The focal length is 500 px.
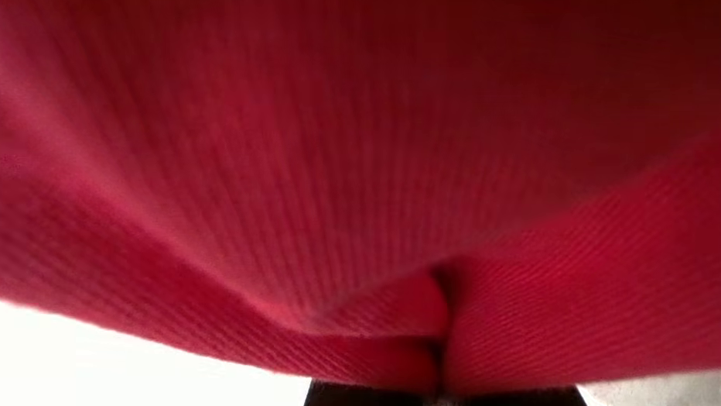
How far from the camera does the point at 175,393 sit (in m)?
0.42

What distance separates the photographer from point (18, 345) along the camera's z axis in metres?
0.44

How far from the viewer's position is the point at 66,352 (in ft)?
1.42

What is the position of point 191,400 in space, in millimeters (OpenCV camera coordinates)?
(-142, 166, 419)

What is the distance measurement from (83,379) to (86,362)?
1.4 cm

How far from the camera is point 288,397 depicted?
0.41 meters

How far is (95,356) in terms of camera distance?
43.0cm

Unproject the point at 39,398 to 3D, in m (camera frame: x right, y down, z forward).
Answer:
(-0.277, 0.169, 0.433)

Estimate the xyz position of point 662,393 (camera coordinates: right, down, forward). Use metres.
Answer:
(0.230, 0.144, 0.365)

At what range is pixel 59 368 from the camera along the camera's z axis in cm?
43.2

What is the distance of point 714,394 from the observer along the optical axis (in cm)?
36.5

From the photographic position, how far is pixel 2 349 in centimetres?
43.8

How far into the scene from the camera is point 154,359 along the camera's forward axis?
1.385 ft
